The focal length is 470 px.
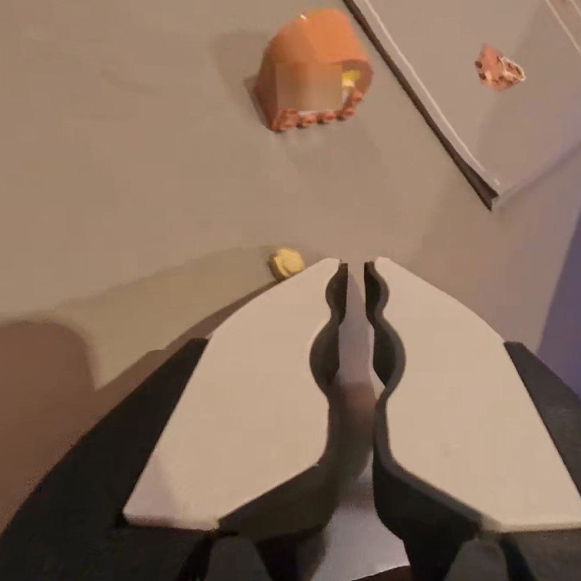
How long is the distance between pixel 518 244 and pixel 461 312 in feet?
0.321

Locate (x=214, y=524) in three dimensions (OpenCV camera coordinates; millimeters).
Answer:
(-10, 31, 64)

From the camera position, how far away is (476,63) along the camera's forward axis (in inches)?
7.56

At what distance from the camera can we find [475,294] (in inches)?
6.62

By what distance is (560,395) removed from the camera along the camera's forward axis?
0.078 metres

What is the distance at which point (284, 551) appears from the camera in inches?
5.15

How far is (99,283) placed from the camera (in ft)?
0.451

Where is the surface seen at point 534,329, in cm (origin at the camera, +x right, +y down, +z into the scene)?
(9.5, 1.5, 17.1)

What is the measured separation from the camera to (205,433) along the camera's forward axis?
0.078 meters

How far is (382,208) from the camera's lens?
0.545 feet

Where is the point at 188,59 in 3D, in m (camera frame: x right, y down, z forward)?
(-0.031, -0.074, 0.160)

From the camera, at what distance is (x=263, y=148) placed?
0.160m

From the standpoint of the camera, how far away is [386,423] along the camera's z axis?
0.249 feet
